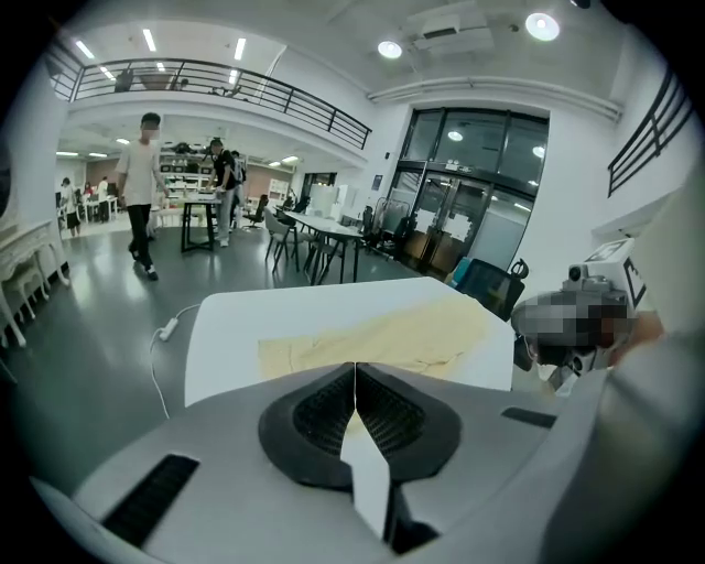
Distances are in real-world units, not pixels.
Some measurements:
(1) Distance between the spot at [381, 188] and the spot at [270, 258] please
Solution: About 11.8 ft.
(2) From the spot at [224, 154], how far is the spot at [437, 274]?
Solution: About 16.0 ft.
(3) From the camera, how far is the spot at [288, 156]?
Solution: About 16.2 ft.
